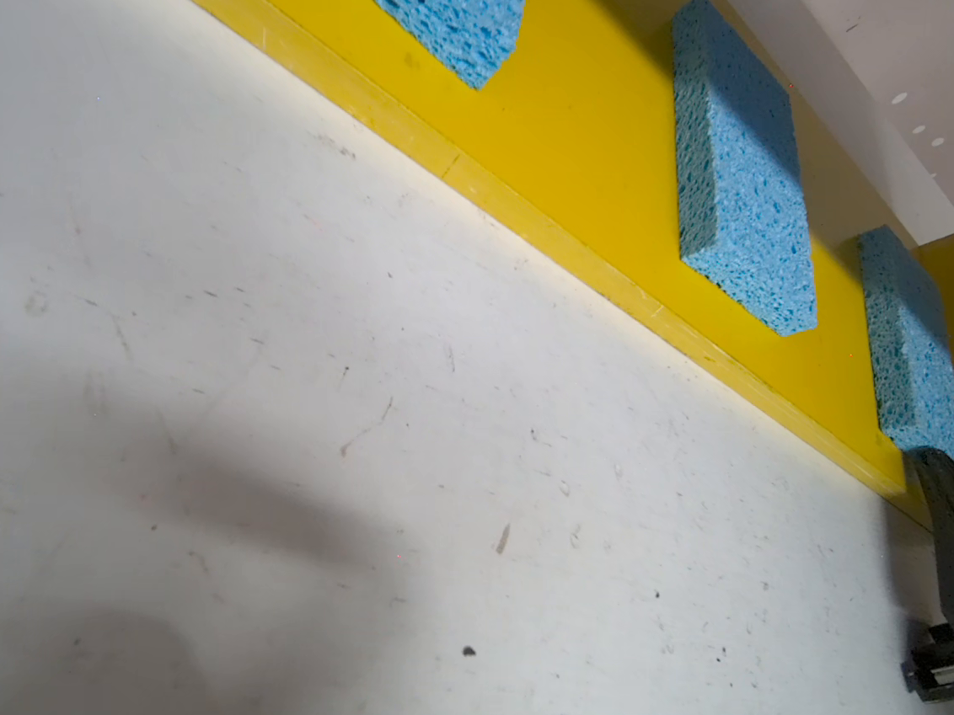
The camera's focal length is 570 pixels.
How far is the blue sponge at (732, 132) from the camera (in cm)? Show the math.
True size ≈ 12.5 cm
Endpoints: (720, 15), (752, 314)
Apparent size = √((752 - 720)² + (314 - 15)²) = 301 px
Distance from the camera = focal length × true size / apparent size = 570 × 12.5 / 301 = 23.7 cm
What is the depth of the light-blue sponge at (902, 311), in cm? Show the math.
True size ≈ 12.4 cm
Endpoints: (888, 227), (925, 446)
Apparent size = √((925 - 888)² + (446 - 227)²) = 222 px
Distance from the camera = focal length × true size / apparent size = 570 × 12.4 / 222 = 31.8 cm
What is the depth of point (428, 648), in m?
0.134
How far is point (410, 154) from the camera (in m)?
0.160
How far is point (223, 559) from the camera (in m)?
0.113
